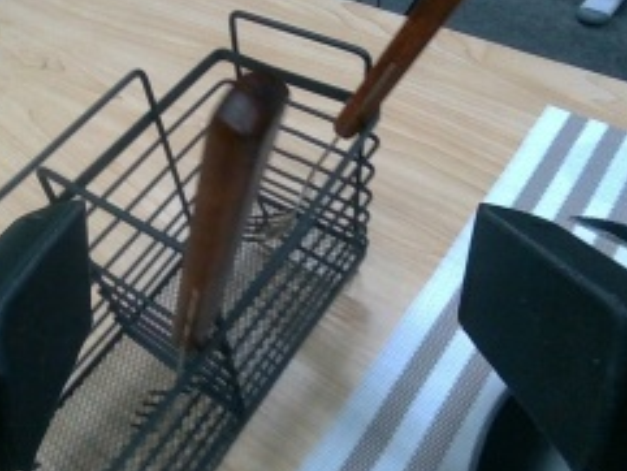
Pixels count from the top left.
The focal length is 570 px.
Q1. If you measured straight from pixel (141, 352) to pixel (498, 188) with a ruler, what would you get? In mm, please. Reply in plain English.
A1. I get 230mm.

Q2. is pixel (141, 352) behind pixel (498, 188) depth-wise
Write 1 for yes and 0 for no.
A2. 0

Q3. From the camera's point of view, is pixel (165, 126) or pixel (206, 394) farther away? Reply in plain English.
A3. Pixel (165, 126) is farther.

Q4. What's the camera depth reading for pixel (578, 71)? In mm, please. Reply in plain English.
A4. Around 423mm.

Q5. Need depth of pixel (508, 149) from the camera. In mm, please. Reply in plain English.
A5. Roughly 381mm from the viewpoint.

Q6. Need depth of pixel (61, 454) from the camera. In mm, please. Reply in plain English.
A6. Pixel (61, 454) sits about 260mm away.

